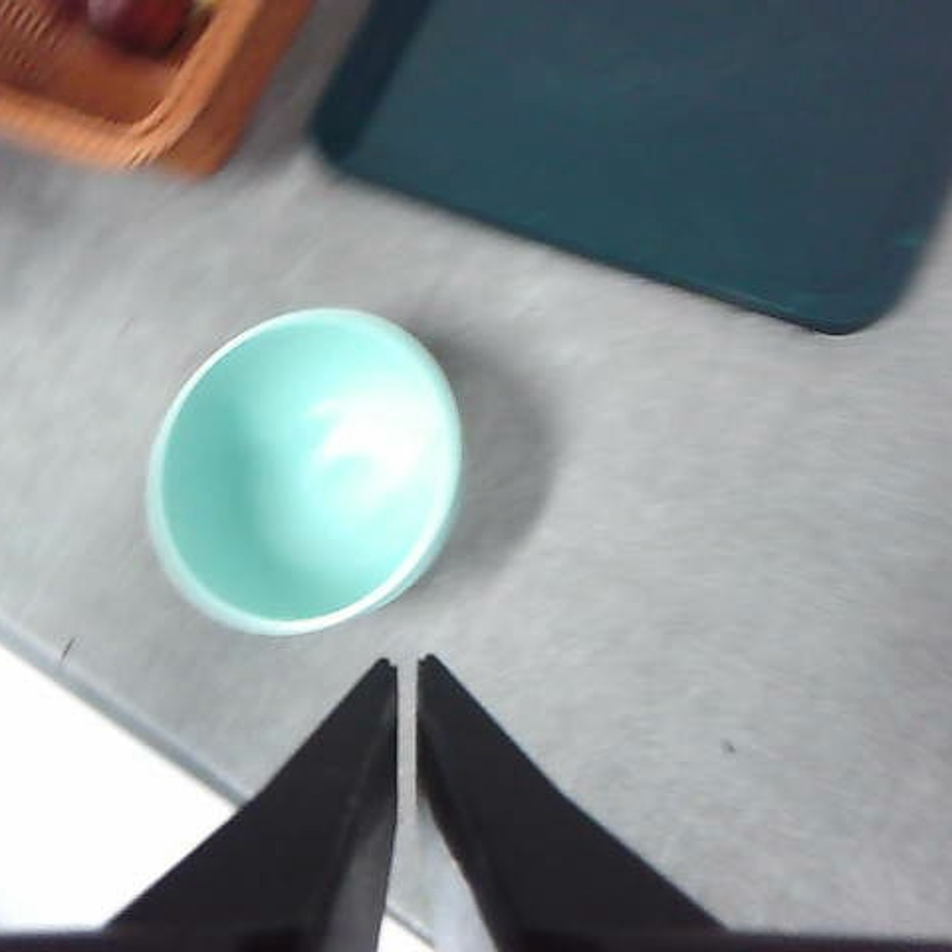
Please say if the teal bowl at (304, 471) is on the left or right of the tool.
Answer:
left
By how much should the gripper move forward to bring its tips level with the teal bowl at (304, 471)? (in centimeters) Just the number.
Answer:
25.0
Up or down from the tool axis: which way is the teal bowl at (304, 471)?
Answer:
down
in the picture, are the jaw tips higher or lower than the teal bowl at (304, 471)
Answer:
lower
